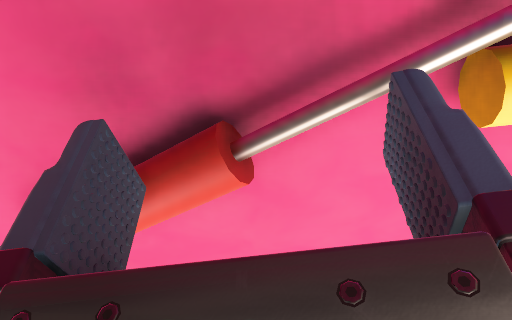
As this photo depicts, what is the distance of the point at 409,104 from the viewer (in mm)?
100

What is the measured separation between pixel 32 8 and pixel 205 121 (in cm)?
7.9

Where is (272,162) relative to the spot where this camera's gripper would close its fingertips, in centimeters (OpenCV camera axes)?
(1.1, 0.9, 6.6)

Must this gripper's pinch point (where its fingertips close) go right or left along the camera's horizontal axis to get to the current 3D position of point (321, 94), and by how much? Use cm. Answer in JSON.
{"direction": "right", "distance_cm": 3.2}

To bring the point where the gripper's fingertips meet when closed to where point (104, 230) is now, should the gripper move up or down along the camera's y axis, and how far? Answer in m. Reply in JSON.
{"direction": "down", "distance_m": 0.030}

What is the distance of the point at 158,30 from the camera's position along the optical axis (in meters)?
0.138

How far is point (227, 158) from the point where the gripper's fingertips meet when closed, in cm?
2.8

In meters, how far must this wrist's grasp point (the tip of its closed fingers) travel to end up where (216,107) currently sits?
0.043

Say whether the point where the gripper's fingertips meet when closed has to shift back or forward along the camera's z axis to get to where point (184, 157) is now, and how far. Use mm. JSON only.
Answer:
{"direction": "forward", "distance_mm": 29}

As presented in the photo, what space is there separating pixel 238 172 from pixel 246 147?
1.2 cm

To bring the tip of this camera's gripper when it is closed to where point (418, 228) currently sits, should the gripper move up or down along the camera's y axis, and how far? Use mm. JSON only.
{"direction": "down", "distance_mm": 28}

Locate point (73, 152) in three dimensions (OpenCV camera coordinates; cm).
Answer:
(-5.6, -0.2, 11.2)

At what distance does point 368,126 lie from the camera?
0.181m

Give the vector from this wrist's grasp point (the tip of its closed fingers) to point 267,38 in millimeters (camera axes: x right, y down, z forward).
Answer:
(6, -40, 11)

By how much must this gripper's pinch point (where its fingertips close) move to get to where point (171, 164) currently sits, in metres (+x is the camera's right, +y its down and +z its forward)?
(-0.036, 0.010, 0.031)

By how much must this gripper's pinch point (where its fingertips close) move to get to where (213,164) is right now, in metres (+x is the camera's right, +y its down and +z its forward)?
(-0.016, 0.010, 0.023)

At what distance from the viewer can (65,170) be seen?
0.349 ft

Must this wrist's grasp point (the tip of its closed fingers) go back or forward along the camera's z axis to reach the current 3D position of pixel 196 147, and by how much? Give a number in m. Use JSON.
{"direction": "forward", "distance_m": 0.027}

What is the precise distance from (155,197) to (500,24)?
15.0 cm

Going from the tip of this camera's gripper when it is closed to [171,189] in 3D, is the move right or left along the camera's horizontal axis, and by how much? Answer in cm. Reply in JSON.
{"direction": "left", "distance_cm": 3.6}
